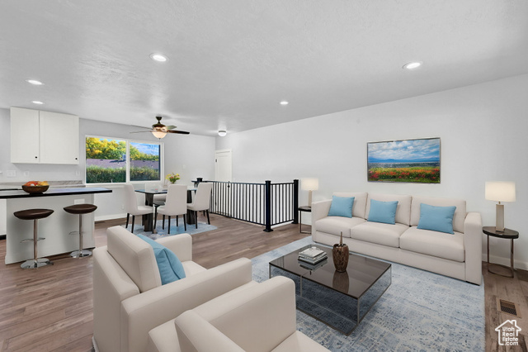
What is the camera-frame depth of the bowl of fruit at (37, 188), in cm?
318.6
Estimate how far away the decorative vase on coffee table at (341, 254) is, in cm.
227.5
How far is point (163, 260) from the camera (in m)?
1.437
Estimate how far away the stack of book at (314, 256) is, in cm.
253.8
